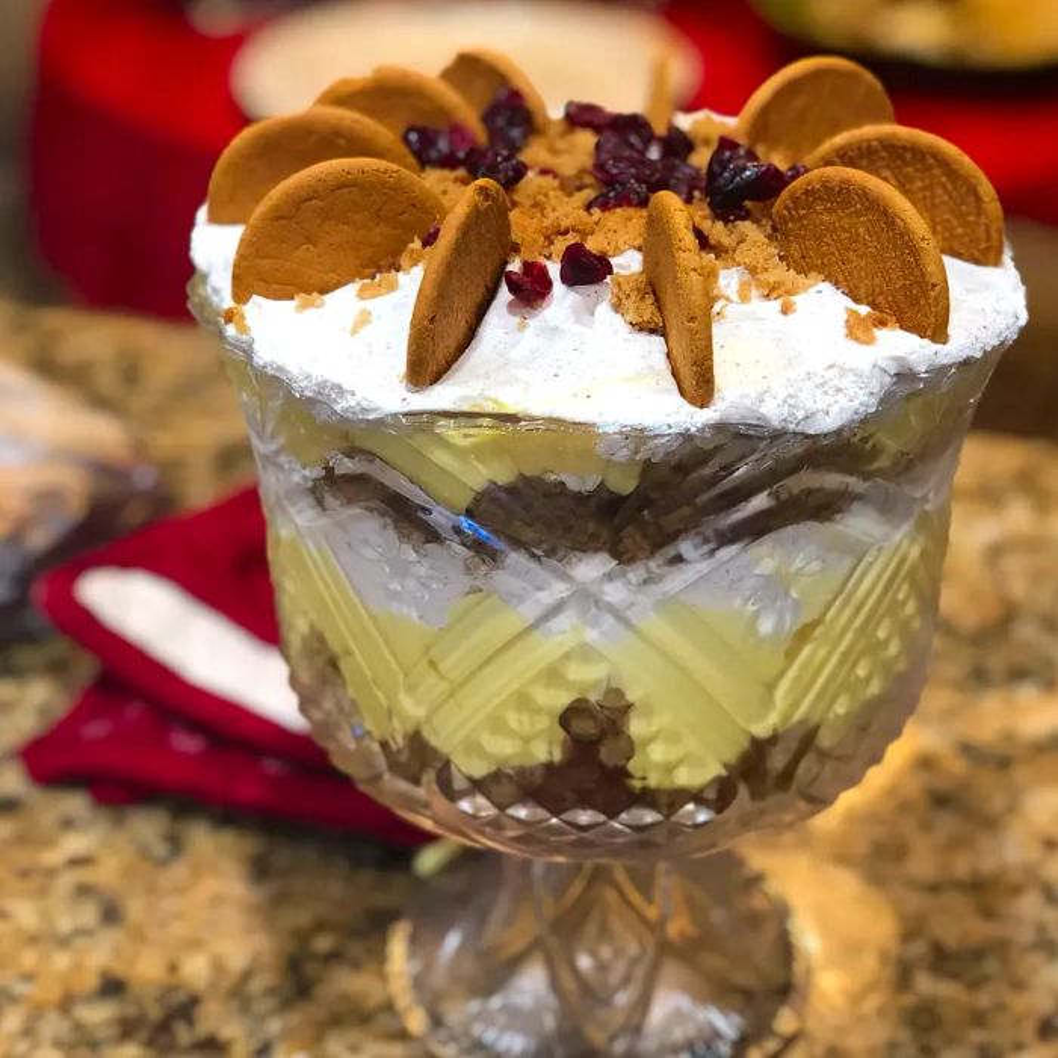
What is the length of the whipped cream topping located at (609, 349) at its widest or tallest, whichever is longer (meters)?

0.178 m

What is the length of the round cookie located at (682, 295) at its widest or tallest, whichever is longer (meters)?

0.049 m

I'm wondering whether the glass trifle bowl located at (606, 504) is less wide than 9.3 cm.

no

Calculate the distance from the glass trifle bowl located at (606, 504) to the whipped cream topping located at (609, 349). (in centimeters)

3.6 cm

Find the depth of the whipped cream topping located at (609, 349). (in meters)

0.490 m

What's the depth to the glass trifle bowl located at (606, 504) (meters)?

0.483 m

